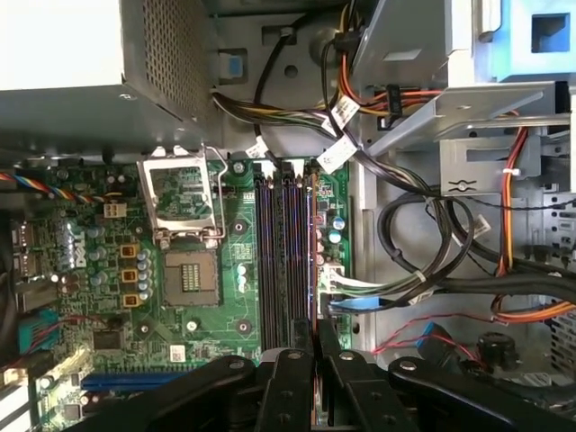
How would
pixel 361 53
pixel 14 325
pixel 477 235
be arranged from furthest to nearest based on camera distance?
pixel 477 235 → pixel 14 325 → pixel 361 53

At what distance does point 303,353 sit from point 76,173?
0.232 meters

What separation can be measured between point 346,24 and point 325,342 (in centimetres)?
19.7

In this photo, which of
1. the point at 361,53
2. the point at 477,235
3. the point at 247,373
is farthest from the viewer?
the point at 477,235

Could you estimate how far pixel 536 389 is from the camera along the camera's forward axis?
0.609 ft

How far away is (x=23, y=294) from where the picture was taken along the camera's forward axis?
9.39 inches

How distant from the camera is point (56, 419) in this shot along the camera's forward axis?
10.85 inches

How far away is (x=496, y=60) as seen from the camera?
10.8 cm

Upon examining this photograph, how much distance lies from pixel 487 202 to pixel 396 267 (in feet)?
0.267

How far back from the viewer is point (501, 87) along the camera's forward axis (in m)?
0.113

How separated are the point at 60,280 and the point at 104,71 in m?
0.210

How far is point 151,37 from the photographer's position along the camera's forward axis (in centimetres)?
14.2

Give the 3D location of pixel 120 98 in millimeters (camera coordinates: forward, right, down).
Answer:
(133, -64, -46)

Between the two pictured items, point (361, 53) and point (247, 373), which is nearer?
point (247, 373)

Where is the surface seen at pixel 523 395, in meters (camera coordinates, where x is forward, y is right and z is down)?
(0.188, 0.125, 0.094)

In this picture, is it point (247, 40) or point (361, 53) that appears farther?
point (247, 40)

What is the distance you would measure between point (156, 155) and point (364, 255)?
16.6 cm

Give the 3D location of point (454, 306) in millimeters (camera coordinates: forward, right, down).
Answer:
(271, 128, 66)

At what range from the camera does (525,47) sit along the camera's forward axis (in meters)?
0.102

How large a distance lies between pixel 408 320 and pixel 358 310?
0.053m

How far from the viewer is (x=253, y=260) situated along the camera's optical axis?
0.264 m

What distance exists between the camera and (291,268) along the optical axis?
0.845ft
